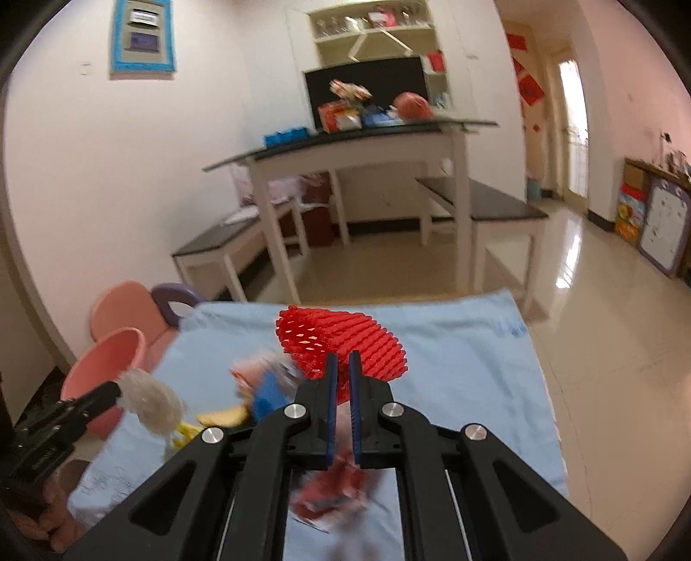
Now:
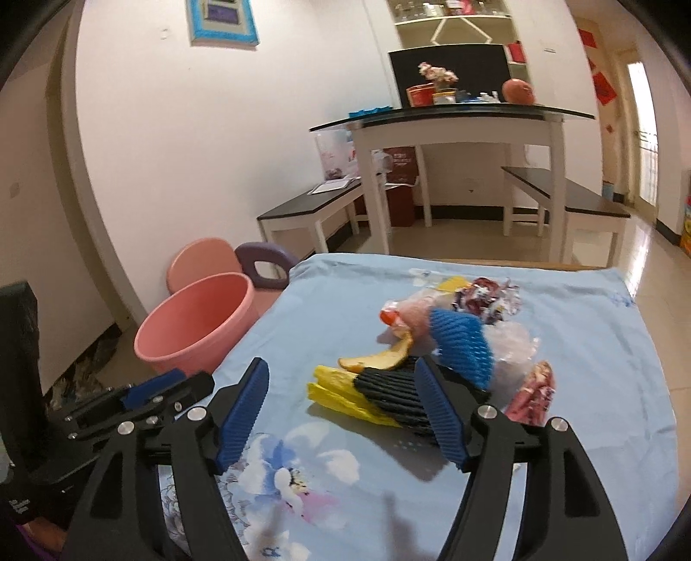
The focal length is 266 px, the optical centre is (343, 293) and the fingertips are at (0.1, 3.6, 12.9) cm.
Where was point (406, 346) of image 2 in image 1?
[244, 405]
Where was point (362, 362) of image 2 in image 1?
[211, 419]
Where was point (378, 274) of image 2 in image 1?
[245, 325]
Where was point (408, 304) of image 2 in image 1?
[248, 364]
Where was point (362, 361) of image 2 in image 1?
[212, 418]
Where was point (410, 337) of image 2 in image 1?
[251, 395]
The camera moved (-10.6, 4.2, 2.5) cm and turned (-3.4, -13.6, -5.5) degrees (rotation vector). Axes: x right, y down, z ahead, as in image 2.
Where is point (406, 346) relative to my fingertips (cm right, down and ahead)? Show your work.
Match in image 1: (244, 405)
Lens distortion: too large to triangulate
Estimated depth ≈ 23.4 cm
Right of the camera ≈ 5.7 cm
Down from the camera ≈ 4.8 cm
Offset = (right, down, depth) − fingertips = (5.7, 4.8, 23.4) − (0.1, 3.6, 12.9) = (5.6, 1.2, 10.5) cm
Would closing now pinch that exact spot? no
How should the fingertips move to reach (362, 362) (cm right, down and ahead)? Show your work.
Match in image 1: (211, 419)
Lens distortion: too large to triangulate
Estimated depth ≈ 23.9 cm
Right of the camera ≈ 1.7 cm
Down from the camera ≈ 6.4 cm
Offset = (right, down, depth) − fingertips = (1.7, 6.4, 23.9) − (0.1, 3.6, 12.9) = (1.6, 2.8, 11.0) cm
Would closing now pinch that exact spot? no
